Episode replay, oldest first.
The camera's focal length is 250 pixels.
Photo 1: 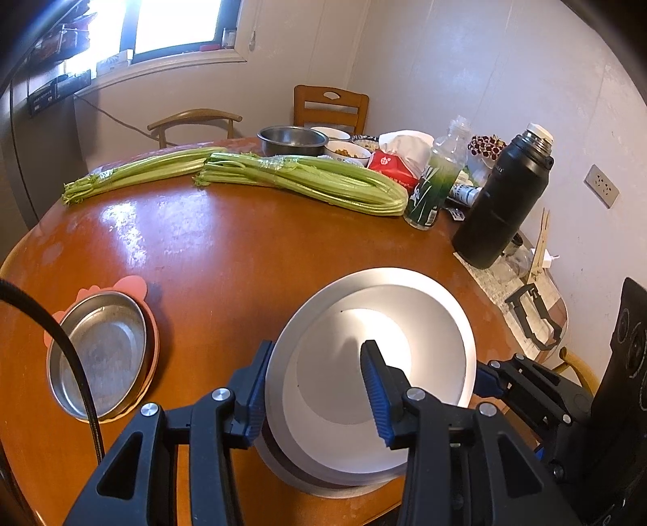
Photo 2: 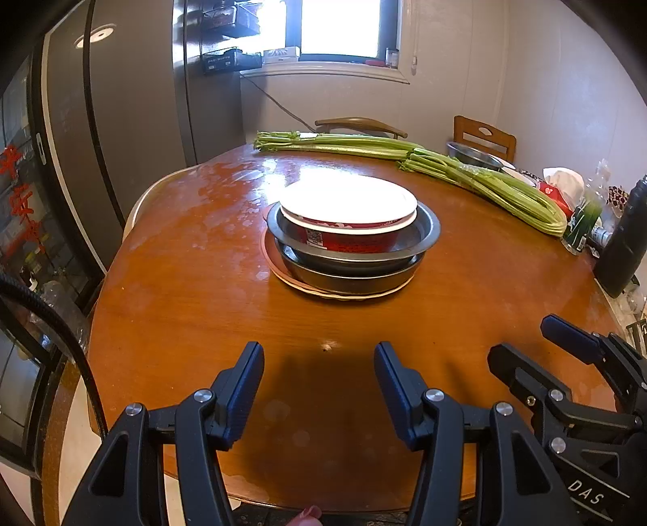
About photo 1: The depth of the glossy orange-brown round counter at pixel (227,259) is 313mm.
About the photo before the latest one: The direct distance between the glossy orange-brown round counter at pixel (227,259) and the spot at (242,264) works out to 23mm.
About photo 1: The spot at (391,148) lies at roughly 454mm from the camera.
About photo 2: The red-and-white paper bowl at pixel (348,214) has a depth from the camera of 158mm.
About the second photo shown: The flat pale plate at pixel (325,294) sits 191mm from the camera.
